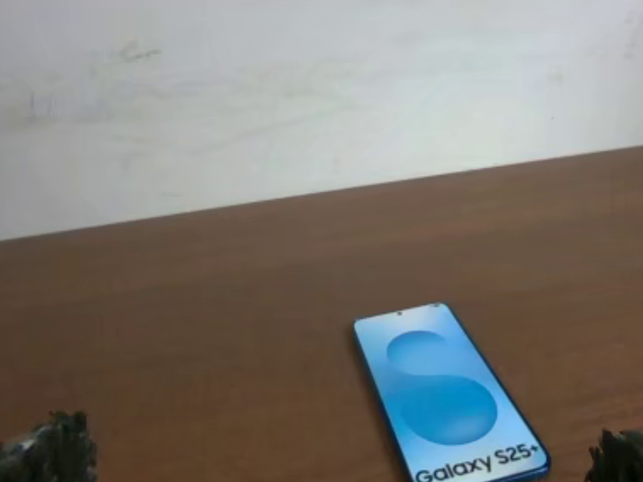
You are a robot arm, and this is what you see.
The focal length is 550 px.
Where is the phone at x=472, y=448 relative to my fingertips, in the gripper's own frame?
Right: 0.065 m, then down: 0.152 m, then forward: 0.154 m
